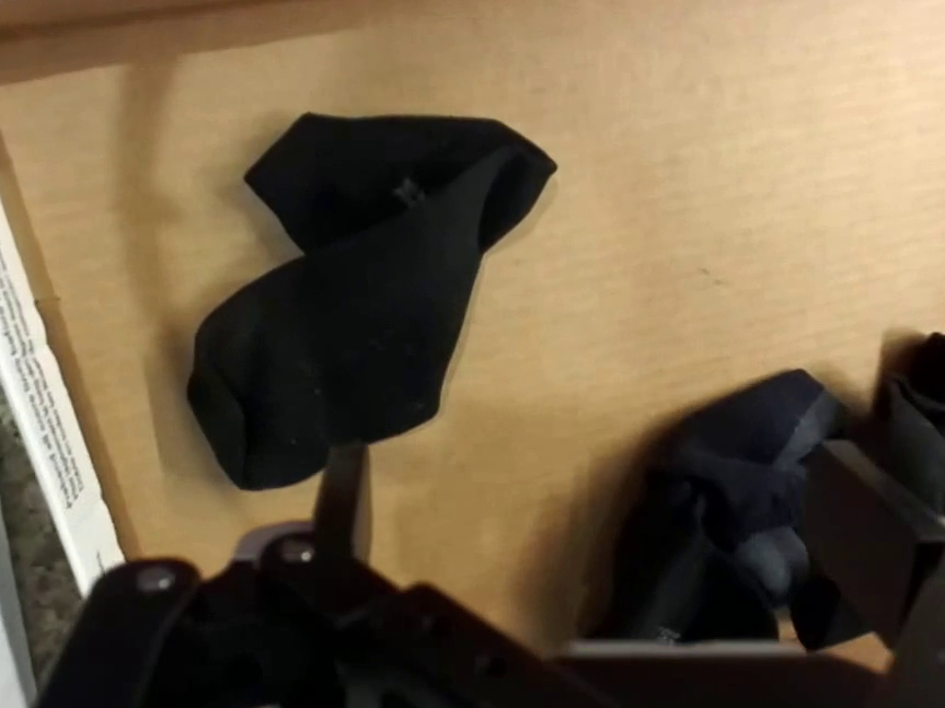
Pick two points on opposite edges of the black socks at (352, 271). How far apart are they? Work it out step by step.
Real size ≈ 14.3 cm
Opposite edges: (245, 489), (428, 117)
Apparent size = √((428 - 245)² + (489 - 117)²) = 415 px
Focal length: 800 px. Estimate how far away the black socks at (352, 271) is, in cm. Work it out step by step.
Depth = focal length × real size / apparent size = 800 × 14.3 / 415 = 27.6 cm
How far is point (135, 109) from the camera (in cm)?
25.3
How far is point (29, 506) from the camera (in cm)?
28.4
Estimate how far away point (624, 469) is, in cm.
33.7
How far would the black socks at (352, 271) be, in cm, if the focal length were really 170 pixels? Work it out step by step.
Depth = focal length × real size / apparent size = 170 × 14.3 / 415 = 5.9 cm
